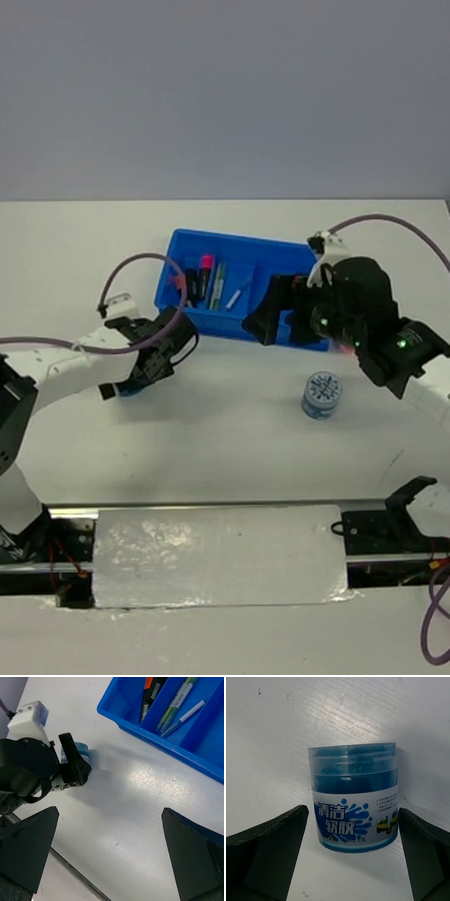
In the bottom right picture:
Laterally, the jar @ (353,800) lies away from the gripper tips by 0.003 m to the right.
